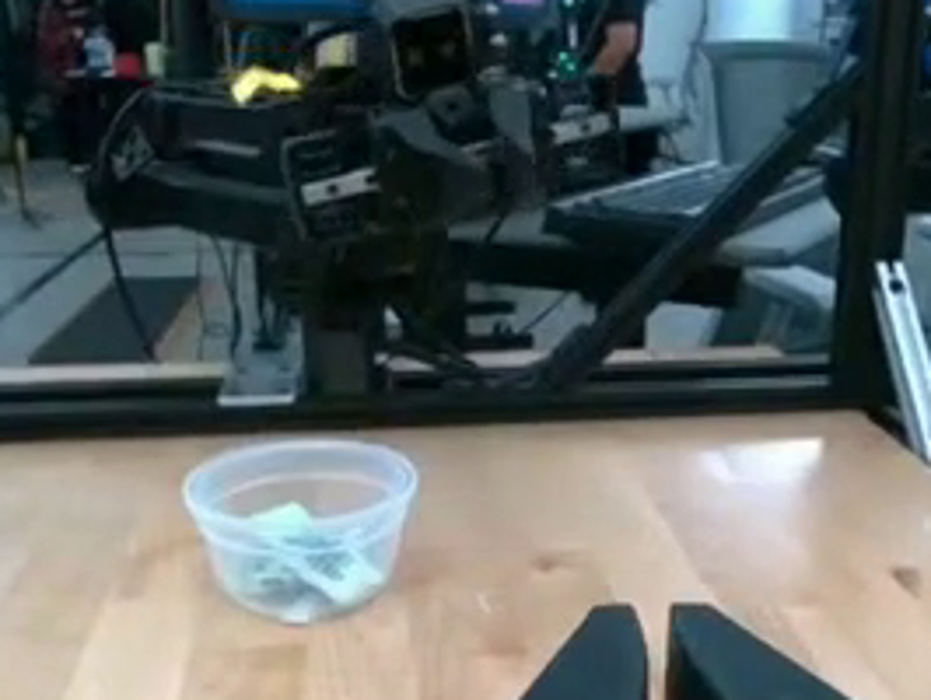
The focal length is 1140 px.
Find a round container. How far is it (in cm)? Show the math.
Position in the image: (327, 533)
Endpoints: (201, 532), (400, 532)
Size in pixels = 400 - 201 = 199 px
True size ≈ 8.8 cm
Depth = focal length * true size / size in pixels = 1140 * 8.8 / 199 = 50.4 cm
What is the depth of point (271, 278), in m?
0.736
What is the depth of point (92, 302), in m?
3.691
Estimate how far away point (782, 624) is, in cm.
51.5
